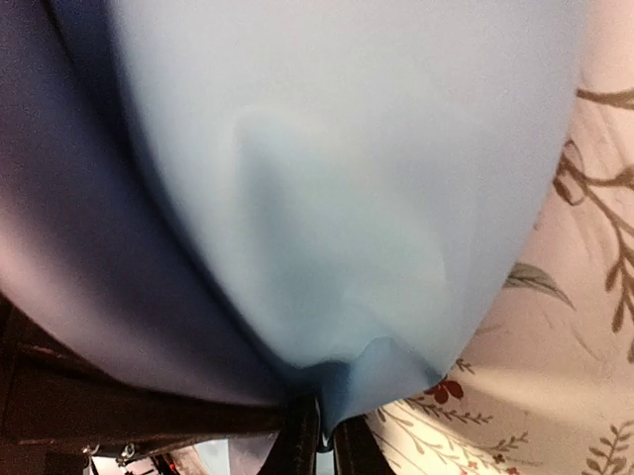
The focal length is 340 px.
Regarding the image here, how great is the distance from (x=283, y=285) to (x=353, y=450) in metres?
0.041

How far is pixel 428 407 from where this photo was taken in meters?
0.088

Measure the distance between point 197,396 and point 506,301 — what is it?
7.7 cm

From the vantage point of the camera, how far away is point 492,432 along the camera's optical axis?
0.239 ft

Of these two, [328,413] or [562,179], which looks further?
[328,413]

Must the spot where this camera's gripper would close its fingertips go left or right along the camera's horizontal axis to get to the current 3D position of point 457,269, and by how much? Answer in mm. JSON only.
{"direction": "right", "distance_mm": 26}

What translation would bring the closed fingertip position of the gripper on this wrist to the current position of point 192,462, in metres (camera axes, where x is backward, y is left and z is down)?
(-0.334, 0.202, 0.309)

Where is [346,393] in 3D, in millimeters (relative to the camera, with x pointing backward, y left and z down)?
(-80, -7, 40)

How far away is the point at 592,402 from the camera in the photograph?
0.172 feet

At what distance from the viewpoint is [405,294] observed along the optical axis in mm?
70

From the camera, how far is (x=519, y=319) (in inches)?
2.54

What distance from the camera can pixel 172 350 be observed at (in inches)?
2.71

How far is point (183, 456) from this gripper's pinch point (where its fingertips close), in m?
0.559

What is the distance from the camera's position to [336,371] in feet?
0.272

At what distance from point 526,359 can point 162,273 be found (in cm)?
8.4

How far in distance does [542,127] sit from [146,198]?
0.078 m

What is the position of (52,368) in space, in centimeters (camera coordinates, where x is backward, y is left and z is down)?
(-6.5, 7.0, 3.5)

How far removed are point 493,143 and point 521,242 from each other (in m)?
0.021

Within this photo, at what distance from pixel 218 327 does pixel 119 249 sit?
0.031 meters

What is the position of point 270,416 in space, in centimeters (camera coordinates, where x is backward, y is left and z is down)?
(-8.0, 1.3, 4.8)

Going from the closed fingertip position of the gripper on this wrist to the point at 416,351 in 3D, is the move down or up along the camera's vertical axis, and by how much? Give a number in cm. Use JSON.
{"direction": "up", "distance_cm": 2.5}

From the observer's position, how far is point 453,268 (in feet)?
0.209

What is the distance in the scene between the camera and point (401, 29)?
0.155 ft
